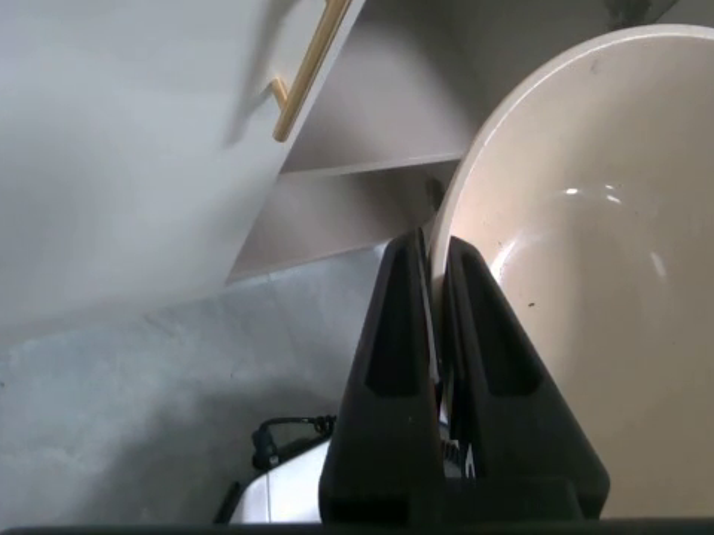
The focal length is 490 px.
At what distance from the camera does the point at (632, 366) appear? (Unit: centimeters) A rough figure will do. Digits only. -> 16
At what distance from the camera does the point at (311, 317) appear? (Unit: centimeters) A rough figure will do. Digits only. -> 93
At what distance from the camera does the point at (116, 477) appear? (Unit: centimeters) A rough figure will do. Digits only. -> 72
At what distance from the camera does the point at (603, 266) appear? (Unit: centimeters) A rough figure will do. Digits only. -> 17
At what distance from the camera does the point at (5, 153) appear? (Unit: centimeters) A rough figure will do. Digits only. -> 31
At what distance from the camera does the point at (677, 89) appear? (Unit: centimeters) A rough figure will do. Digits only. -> 13
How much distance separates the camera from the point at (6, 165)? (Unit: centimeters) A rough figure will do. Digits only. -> 32
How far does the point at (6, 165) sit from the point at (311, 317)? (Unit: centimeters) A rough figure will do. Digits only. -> 64
